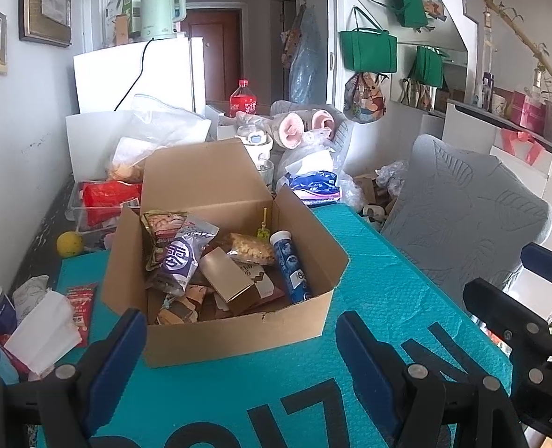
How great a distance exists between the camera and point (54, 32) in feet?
1.90

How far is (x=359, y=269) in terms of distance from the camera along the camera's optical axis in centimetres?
48.3

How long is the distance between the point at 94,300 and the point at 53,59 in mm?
949

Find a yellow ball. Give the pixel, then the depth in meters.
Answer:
[69,243], 0.443 meters

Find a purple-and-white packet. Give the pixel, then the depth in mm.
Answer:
[181,257], 377 mm

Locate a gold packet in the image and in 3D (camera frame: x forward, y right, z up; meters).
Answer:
(160, 227), at (0.411, -0.174, -0.004)

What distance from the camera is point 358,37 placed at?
1631mm

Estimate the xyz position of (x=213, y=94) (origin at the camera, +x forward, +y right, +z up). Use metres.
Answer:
(3.619, -0.813, 1.804)

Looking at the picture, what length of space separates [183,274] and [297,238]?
171 millimetres

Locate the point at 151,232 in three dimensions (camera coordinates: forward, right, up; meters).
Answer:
(0.412, -0.189, -0.012)

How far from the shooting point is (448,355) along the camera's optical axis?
323mm

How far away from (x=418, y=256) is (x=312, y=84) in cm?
184.2

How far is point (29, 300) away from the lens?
0.31m

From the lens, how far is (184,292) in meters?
0.36

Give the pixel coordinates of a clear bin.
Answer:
(99,203)

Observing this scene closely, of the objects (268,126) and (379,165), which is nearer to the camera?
(268,126)

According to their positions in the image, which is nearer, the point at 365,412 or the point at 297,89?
the point at 365,412

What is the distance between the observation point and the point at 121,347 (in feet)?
0.27

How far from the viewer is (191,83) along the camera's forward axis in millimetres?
995

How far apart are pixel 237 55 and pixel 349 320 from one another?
13.591ft

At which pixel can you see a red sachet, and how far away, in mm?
(81, 308), 347 mm

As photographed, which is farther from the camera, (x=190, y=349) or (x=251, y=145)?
(x=251, y=145)

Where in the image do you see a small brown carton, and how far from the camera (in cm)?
(228, 278), 36.9 cm
